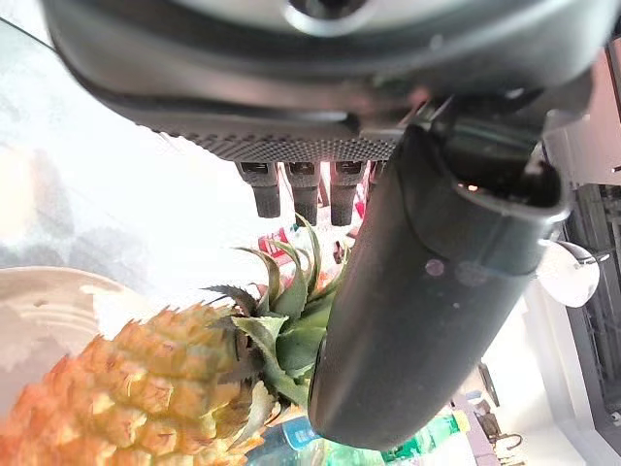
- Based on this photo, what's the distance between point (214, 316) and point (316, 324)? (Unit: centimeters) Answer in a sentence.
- The 3D distance between point (214, 316) and point (316, 324) comes to 3.8 cm.
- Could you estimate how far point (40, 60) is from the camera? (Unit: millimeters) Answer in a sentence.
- Point (40, 60) appears at a camera distance of 267 mm.
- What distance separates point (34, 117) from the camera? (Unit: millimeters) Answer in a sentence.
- From where the picture was taken, point (34, 117) is about 242 mm away.
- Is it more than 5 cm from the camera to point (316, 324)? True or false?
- true
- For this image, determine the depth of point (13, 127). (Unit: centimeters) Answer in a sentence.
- Measured from the camera, point (13, 127) is 22.2 cm away.
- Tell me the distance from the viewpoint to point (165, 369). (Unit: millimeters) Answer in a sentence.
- Point (165, 369) appears at a camera distance of 103 mm.
